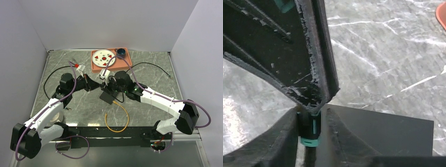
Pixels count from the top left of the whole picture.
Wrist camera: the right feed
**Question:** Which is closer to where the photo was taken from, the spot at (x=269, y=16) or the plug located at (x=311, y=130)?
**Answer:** The spot at (x=269, y=16).

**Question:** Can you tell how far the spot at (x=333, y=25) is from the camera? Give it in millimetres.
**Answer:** 393 millimetres.

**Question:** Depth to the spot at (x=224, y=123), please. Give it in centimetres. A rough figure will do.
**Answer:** 34 centimetres.

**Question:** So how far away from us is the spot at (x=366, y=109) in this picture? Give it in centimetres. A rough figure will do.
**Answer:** 37 centimetres.

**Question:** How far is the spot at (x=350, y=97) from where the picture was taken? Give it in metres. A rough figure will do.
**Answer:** 0.37 metres.

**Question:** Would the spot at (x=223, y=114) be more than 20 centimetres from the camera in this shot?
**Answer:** Yes.

